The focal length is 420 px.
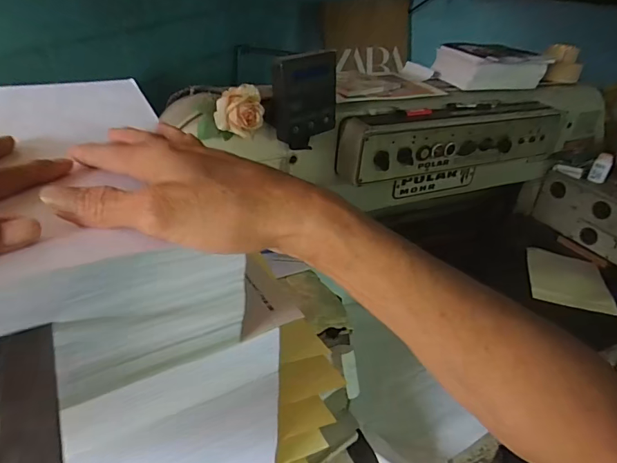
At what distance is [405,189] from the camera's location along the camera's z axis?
1.080 metres

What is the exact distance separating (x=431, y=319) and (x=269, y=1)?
256.1cm

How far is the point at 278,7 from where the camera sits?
2.425 meters

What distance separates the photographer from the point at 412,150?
91.3cm

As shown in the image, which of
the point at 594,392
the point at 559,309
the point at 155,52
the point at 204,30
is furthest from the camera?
the point at 204,30

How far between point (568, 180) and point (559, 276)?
29.3cm

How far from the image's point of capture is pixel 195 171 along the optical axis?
210 millimetres

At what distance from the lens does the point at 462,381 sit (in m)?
0.254

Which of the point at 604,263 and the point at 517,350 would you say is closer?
the point at 517,350

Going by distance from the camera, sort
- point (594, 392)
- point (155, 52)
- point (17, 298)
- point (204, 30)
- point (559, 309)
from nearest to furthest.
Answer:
point (17, 298)
point (594, 392)
point (559, 309)
point (155, 52)
point (204, 30)

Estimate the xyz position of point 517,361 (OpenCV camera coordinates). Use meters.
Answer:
(0.117, 0.072, 0.236)

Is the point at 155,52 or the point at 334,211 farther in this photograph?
the point at 155,52

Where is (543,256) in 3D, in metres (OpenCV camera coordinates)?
(0.731, 0.076, 1.312)

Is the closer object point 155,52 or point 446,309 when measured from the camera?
point 446,309

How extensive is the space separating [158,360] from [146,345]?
2.1 cm

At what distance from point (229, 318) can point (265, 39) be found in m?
2.575

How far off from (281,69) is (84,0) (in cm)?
107.7

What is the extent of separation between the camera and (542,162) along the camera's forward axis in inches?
51.45

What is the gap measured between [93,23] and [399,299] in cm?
165.0

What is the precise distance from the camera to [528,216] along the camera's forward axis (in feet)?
4.610

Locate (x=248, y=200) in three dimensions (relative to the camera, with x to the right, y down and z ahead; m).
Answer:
(-0.030, -0.015, 0.208)

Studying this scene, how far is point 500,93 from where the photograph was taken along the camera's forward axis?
43.67 inches

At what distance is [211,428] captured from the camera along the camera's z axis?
0.346 metres
